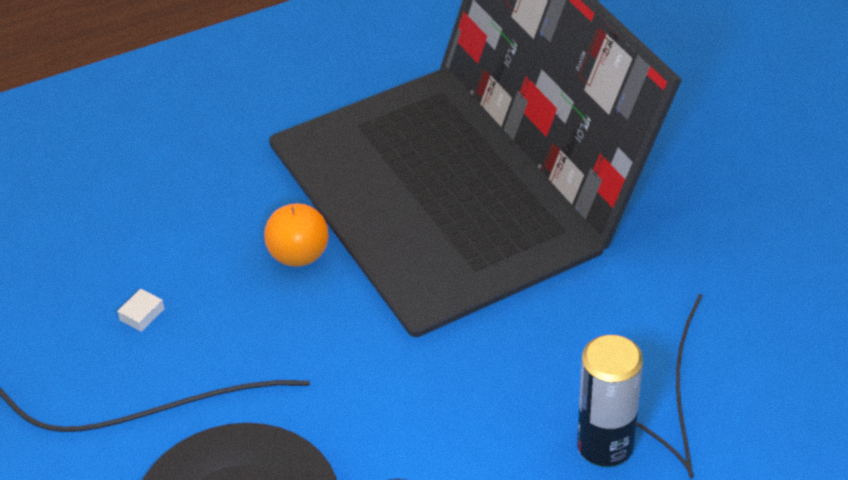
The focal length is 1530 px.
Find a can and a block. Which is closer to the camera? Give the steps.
Can: pixel (609, 400), depth ≈ 134.4 cm
Block: pixel (141, 310), depth ≈ 155.5 cm
Depths: 134.4 < 155.5
Answer: can
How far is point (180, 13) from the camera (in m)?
3.391
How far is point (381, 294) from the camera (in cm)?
157.0
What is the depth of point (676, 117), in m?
1.751
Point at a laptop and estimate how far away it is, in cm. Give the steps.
Location: (488, 157)
Opposite edges: (351, 255), (646, 46)
Span in the image = √((646 - 351)² + (255 - 46)²) = 362 px
Actual span ≈ 37.2 cm
Distance = focal length · actual span / span in the image = 1530 · 37.2 / 362 = 157.2 cm
